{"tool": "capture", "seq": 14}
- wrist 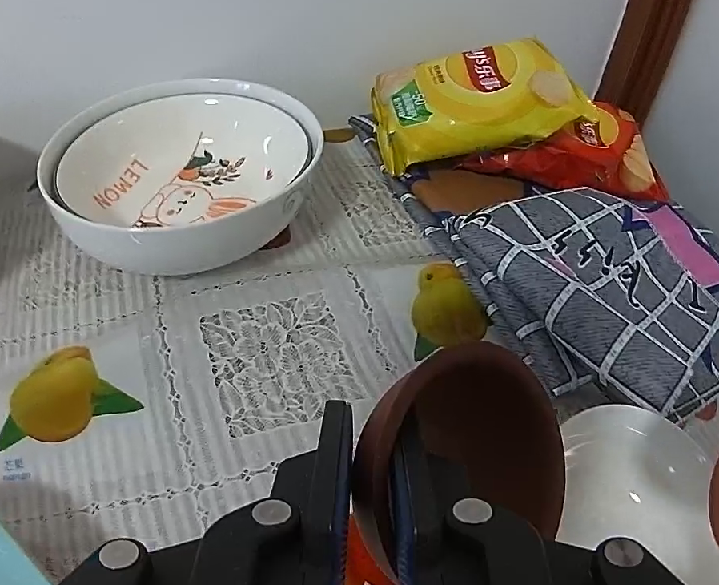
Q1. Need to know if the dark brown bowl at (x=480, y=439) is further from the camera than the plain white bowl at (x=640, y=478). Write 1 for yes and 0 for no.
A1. 0

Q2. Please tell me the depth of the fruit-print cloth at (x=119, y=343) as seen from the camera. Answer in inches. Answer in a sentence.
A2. The fruit-print cloth at (x=119, y=343) sits about 10.2 inches away.

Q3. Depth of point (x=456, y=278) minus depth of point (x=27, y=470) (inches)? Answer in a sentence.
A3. My estimate is 5.1 inches.

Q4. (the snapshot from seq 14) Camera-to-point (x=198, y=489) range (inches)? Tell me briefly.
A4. Depth: 8.6 inches.

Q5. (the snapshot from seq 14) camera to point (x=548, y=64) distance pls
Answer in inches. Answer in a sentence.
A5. It's 14.2 inches away.

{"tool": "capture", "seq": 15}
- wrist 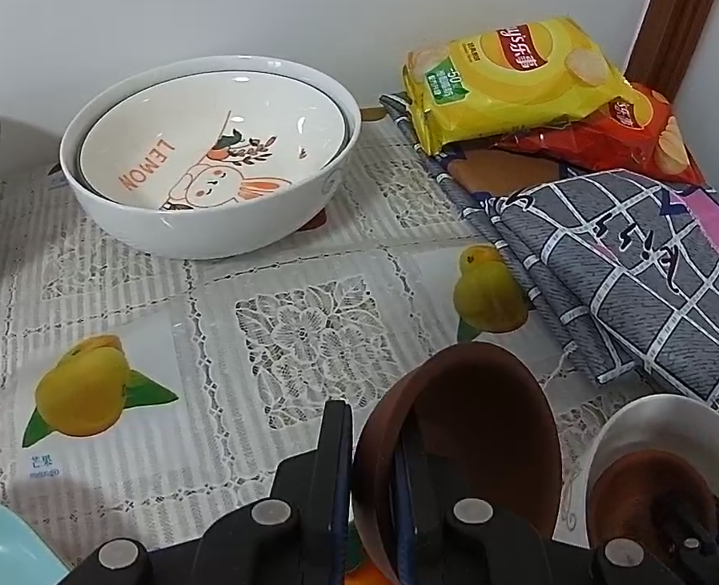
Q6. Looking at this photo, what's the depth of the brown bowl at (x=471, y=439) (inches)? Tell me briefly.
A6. Looks like 5.3 inches.

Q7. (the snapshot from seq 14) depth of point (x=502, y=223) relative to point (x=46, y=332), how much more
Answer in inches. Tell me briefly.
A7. 2.0 inches.

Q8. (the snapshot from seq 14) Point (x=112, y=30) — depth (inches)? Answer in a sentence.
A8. I'd say 12.2 inches.

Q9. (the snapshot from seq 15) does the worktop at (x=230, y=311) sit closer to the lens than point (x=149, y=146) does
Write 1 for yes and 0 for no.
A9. 1

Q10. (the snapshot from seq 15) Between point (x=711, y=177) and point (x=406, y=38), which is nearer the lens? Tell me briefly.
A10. Closer: point (x=406, y=38)

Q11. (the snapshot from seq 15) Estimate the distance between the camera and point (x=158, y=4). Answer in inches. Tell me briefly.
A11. 12.0 inches or so.

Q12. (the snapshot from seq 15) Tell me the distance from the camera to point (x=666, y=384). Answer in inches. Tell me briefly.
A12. Depth: 8.9 inches.

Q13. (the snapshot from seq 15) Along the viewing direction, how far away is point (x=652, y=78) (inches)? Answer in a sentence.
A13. I'd estimate 20.0 inches.

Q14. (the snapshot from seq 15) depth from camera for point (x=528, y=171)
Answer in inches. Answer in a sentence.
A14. It's roughly 15.4 inches from the lens.

